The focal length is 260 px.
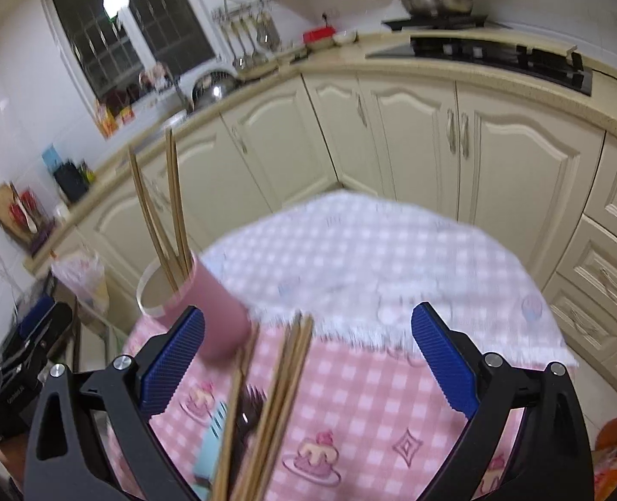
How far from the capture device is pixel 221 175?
114.7cm

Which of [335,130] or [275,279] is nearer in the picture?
[275,279]

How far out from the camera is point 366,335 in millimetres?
242

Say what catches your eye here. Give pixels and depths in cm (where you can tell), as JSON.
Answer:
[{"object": "cup", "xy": [212, 316], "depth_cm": 24.3}, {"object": "loose chopsticks", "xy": [272, 414], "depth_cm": 21.3}, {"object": "orange packet", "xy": [609, 477]}]

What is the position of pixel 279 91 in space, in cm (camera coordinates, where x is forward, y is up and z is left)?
(105.8, 72.6, 13.4)

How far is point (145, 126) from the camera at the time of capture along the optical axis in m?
1.270

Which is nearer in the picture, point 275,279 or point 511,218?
point 275,279

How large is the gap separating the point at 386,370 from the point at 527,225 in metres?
0.662

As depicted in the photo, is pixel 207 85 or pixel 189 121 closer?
pixel 189 121

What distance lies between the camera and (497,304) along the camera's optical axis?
20.8 cm

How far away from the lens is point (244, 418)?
8.47 inches

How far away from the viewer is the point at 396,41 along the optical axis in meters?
0.885

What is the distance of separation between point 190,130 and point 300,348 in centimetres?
105.0

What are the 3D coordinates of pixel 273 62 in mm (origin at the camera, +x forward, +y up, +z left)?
(1379, 1202, 229)

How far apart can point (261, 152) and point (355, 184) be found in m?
0.525

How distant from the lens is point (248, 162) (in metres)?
1.178

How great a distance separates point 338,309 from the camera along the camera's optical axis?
0.273m

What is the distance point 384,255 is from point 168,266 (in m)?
0.241
